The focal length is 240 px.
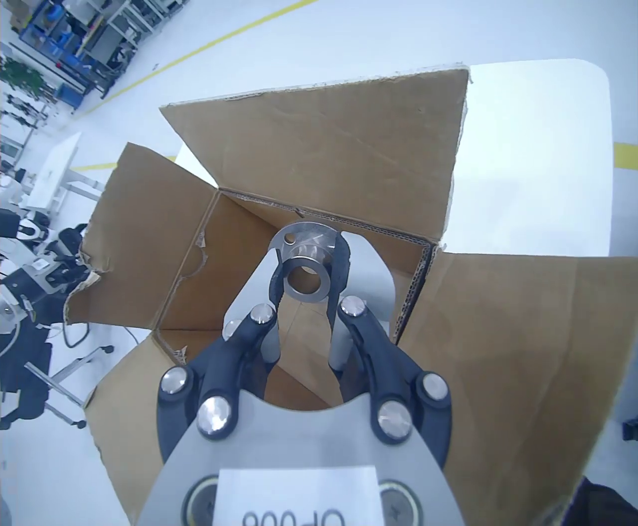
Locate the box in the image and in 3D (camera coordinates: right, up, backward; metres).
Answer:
(149, 246), at (-0.206, 0.013, -0.315)

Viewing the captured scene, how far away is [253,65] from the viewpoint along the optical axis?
1.857 metres

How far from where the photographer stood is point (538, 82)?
1.025 feet

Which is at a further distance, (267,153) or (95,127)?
(95,127)

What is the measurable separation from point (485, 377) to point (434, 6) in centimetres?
188.1

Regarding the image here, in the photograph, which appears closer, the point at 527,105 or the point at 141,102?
the point at 527,105

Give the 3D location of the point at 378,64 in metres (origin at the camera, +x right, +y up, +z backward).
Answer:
(0.399, 1.061, -1.259)

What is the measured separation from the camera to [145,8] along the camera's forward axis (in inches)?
133.24

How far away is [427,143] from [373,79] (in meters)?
0.045

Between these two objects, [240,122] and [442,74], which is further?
[240,122]

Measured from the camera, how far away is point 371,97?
12.7cm

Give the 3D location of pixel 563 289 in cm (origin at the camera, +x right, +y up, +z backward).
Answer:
(14.8, -1.9, -12.4)

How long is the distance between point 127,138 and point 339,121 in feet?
11.907

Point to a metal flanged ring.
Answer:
(306,262)

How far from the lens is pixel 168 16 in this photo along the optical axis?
343.9cm

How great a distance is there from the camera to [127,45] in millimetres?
3740

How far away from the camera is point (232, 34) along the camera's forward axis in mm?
2214

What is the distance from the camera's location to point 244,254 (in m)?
0.430

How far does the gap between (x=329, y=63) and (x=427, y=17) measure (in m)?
0.587
